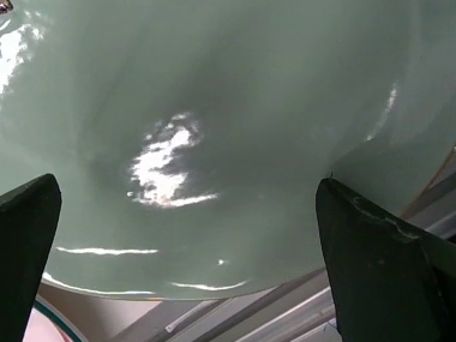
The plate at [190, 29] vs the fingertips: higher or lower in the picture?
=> higher
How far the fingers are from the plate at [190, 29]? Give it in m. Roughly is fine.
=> 0.05 m
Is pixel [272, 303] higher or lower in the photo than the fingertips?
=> lower
